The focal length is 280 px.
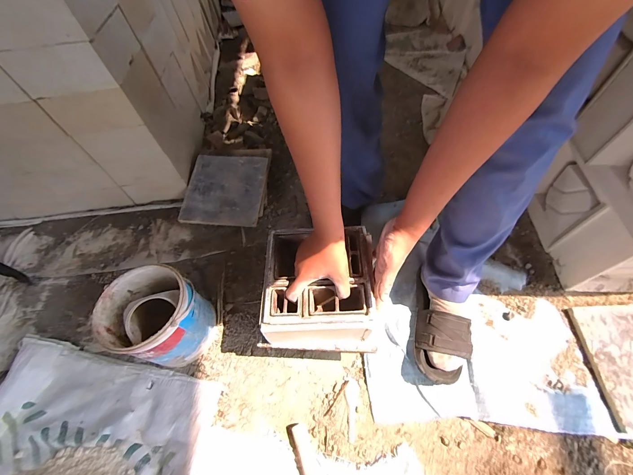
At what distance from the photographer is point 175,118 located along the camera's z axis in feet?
2.832

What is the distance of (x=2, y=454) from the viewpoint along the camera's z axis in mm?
576

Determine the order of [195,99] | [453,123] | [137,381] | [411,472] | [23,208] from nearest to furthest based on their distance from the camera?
[453,123]
[411,472]
[137,381]
[23,208]
[195,99]

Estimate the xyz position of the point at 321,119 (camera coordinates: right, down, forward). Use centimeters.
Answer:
(0.6, -15.3, 36.0)

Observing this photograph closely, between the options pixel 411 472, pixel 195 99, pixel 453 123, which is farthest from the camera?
pixel 195 99

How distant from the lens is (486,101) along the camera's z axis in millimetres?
300

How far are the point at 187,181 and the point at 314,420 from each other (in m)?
0.761

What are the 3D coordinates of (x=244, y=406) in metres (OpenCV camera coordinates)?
(-0.157, 0.370, 0.607)

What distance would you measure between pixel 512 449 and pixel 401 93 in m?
1.152

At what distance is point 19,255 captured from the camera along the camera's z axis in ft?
2.763

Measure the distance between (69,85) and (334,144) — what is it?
61.6 cm

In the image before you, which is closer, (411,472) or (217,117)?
(411,472)

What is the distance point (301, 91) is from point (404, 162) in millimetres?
690

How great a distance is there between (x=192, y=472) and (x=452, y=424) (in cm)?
52.3

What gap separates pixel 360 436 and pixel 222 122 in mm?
1115

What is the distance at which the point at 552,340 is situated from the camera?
0.617m

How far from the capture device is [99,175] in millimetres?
849

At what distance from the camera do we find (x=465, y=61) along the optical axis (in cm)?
118.2

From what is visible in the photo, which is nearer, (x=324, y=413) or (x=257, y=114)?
(x=324, y=413)

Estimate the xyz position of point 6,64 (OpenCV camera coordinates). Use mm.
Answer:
(-633, -354, 566)

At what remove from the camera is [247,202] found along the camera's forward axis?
2.728ft

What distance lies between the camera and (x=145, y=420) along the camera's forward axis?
0.591 metres

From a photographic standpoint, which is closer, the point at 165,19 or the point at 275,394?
the point at 275,394
